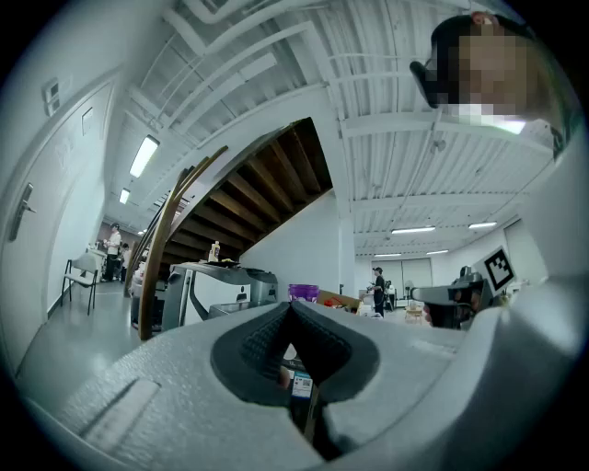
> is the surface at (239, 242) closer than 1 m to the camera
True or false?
False.
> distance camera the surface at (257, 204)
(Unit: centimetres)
~177.6 cm.
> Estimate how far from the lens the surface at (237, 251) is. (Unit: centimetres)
~246.2 cm.
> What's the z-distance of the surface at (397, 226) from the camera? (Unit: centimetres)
~340.3 cm.
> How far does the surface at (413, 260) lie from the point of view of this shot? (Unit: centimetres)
~372.1 cm.
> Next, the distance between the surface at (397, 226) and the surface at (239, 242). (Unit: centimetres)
~404.9 cm.
